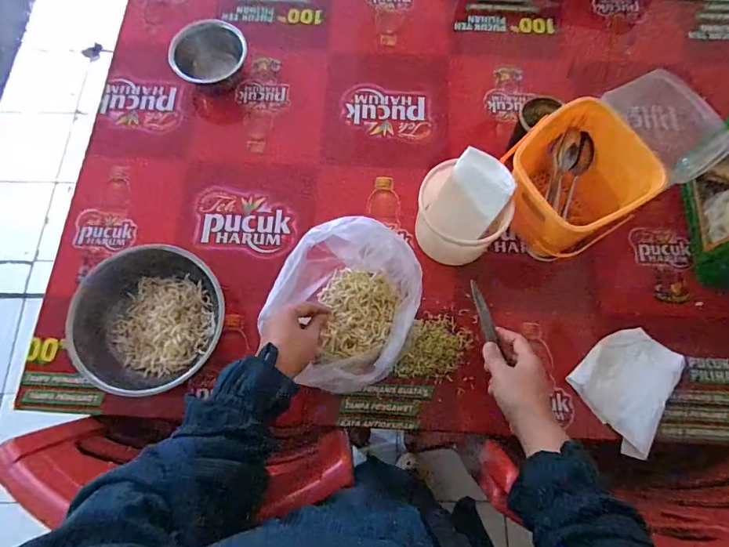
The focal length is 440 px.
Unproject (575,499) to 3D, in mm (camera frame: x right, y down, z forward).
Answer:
(192, 206, 397)

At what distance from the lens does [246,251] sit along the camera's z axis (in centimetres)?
67.6

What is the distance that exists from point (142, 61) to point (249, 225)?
1.231 feet

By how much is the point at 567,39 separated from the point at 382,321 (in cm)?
72.7

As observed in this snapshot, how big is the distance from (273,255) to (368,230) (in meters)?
0.177

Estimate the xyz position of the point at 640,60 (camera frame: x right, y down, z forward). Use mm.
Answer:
(556, -428, 878)

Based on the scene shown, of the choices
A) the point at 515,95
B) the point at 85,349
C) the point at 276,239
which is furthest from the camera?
the point at 515,95

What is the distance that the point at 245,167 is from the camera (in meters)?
0.717

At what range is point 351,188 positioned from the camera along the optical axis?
71.0 cm

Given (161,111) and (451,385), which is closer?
(451,385)

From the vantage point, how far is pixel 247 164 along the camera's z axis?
0.719 meters

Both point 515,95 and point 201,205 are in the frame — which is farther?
point 515,95

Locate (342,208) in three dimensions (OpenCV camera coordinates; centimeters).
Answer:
(-3.4, -10.3, 69.8)

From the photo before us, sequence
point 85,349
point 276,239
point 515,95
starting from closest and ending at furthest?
1. point 85,349
2. point 276,239
3. point 515,95

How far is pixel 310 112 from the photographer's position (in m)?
0.757

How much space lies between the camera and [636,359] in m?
0.611

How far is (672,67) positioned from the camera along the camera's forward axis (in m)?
0.861

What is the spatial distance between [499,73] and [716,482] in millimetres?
703

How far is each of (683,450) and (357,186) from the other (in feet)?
1.996

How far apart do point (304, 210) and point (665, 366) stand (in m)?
0.564

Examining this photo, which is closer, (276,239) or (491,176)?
(491,176)

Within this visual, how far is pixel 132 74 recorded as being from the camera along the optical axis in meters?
0.761

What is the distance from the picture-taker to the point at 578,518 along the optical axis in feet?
1.263
